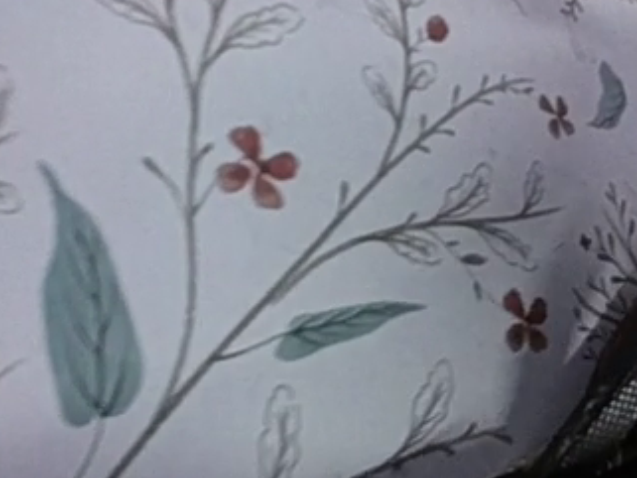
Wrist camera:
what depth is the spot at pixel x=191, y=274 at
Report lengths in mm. 97mm
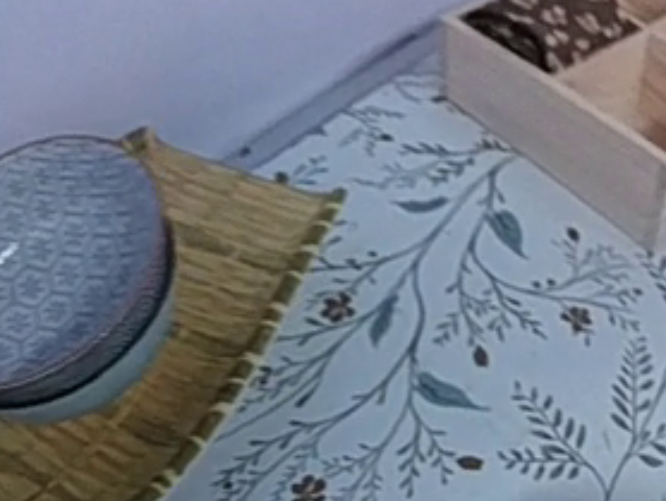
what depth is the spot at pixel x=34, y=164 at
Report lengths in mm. 328mm
